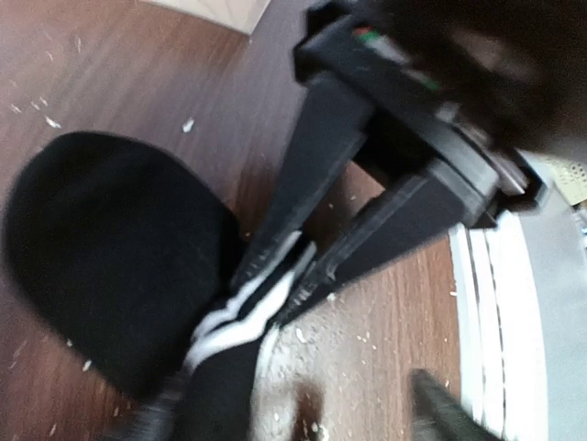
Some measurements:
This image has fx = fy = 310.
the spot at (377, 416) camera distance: 12 centimeters
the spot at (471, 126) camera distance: 8 centimeters
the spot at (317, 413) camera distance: 11 centimeters
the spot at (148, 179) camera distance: 12 centimeters
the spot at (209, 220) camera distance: 12 centimeters
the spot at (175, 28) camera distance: 17 centimeters
